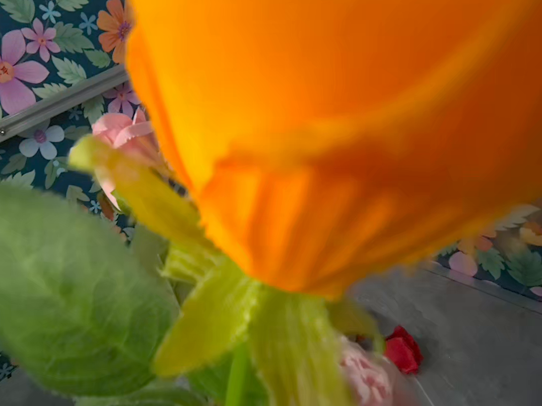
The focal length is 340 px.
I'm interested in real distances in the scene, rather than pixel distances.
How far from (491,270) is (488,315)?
80mm

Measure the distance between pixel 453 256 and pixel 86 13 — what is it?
32.32 inches

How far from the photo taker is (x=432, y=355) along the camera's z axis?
0.504m

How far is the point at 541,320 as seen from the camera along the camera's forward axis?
518 millimetres

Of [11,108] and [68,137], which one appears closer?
[11,108]

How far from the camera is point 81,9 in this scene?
669 mm

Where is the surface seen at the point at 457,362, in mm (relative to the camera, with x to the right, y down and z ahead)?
(251, 209, 490)

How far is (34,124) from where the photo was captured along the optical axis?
24.08 inches

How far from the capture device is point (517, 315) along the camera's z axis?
1.738ft

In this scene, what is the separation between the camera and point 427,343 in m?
0.519

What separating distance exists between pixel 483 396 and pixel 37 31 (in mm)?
914

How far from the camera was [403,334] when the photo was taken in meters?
0.490

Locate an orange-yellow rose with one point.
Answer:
[375, 96]

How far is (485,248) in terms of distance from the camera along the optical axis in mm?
578

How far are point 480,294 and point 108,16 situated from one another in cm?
85.0

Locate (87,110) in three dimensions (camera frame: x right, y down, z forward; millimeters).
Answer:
(-398, -187, 702)
